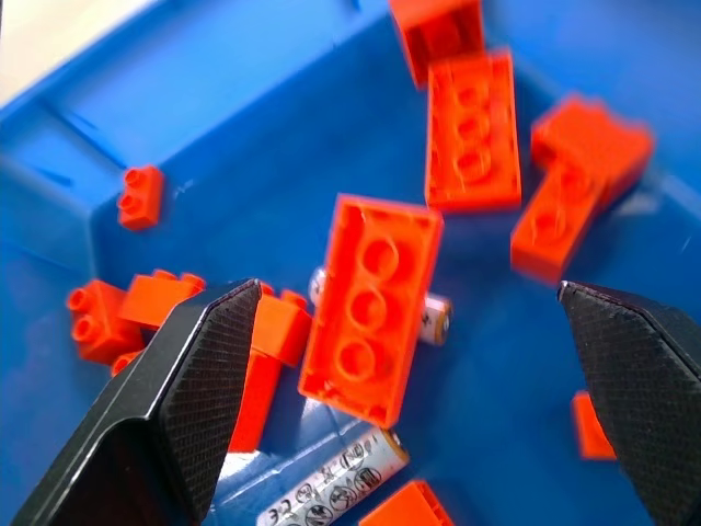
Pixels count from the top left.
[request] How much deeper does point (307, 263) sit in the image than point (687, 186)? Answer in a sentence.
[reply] It's 44 millimeters deeper.
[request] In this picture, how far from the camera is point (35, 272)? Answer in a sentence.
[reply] The depth is 177 millimeters.
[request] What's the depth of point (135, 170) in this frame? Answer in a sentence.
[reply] I'd say 205 millimeters.
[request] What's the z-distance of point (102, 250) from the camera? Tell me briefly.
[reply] 204 millimeters.
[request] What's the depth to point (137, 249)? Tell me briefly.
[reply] 198 millimeters.
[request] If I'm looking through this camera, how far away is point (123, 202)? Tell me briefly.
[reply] Looks like 202 millimeters.
